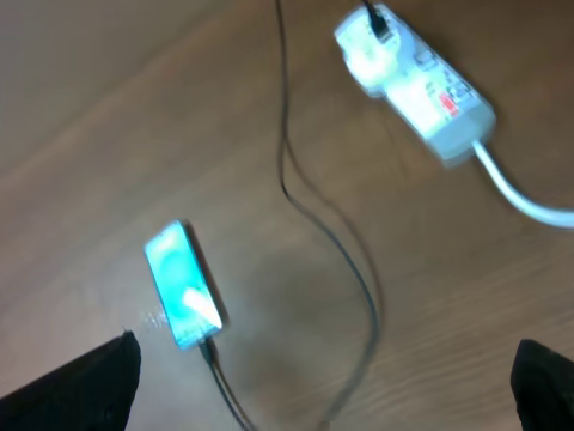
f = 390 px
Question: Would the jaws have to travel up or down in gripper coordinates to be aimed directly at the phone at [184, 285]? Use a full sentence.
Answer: To aim directly at the phone at [184, 285], the end effector must shift, in its own frame, down.

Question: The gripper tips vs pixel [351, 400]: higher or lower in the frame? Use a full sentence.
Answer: The gripper tips are higher in the frame.

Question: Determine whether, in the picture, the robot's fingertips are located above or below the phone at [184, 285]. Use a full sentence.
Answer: In the picture, the robot's fingertips are below the phone at [184, 285].

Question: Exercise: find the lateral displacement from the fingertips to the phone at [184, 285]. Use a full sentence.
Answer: Seen from the wrist camera, the phone at [184, 285] is offset from the fingertips by 17.5 cm left.

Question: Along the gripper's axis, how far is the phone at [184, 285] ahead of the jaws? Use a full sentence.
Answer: Ignoring sideways offset, the phone at [184, 285] is ahead of the fingertips along the gripper's pointing direction by 32.0 cm.

